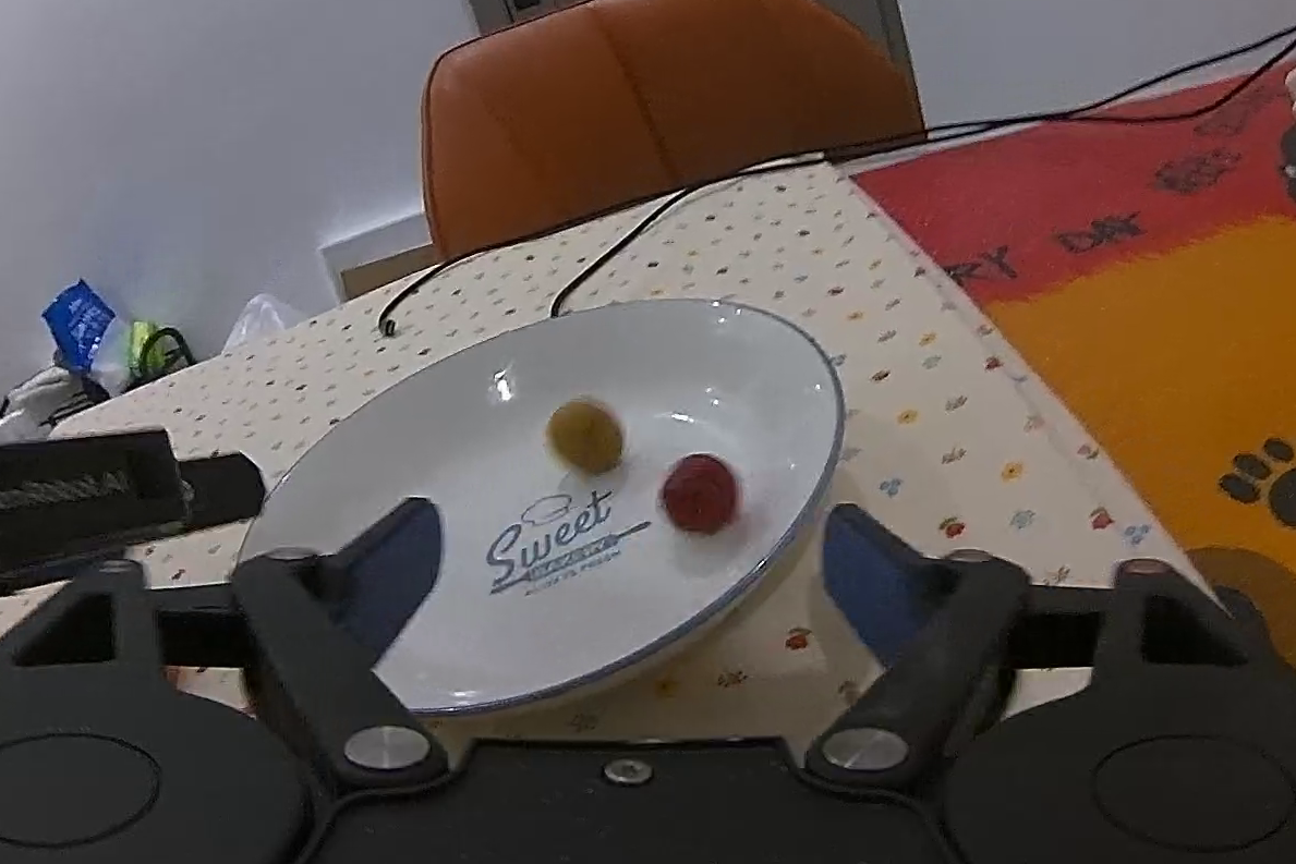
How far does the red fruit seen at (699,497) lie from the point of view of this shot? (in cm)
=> 23.7cm
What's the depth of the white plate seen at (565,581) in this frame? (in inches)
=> 9.6in
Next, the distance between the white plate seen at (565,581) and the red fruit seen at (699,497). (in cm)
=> 5.0cm
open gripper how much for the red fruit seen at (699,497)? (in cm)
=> 2.3cm
